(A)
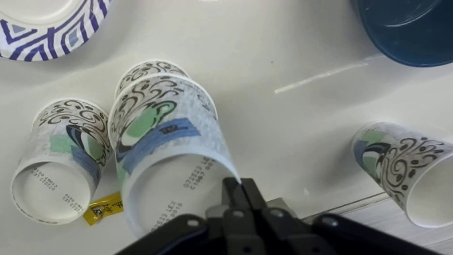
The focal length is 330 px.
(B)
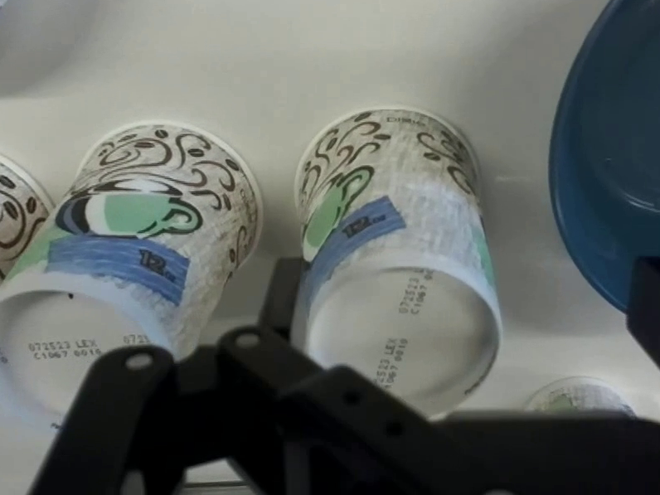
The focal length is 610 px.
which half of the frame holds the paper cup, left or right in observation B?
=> left
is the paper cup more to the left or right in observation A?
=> left
